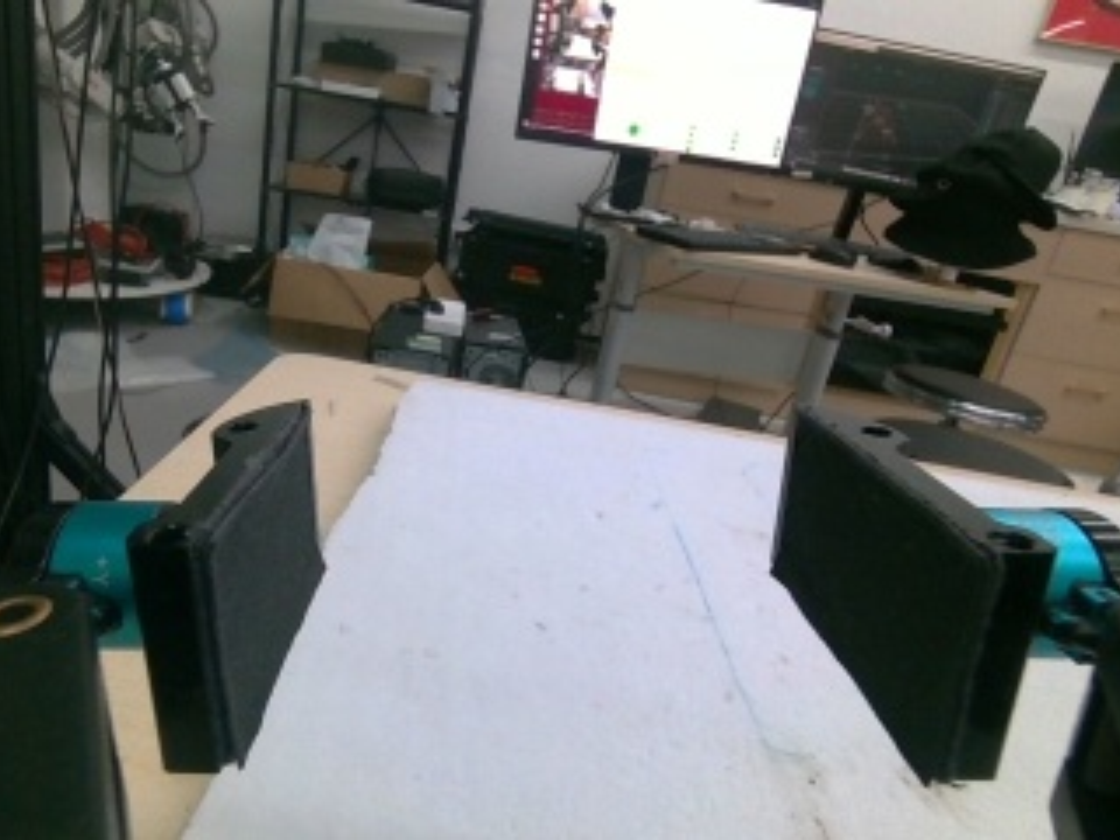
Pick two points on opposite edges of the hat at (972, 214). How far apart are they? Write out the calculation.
True size: about 25.4 cm
Opposite edges: (967, 267), (980, 138)
Size in the image = sqrt((980 - 967)^2 + (267 - 138)^2) = 130 px
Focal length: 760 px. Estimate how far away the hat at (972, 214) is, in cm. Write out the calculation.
Distance = focal length * true size / size in the image = 760 * 25.4 / 130 = 148.5 cm
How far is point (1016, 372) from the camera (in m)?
2.739
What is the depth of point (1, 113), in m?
0.975
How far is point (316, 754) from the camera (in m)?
0.182
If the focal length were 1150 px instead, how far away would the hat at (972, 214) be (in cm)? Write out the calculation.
Distance = focal length * true size / size in the image = 1150 * 25.4 / 130 = 224.7 cm
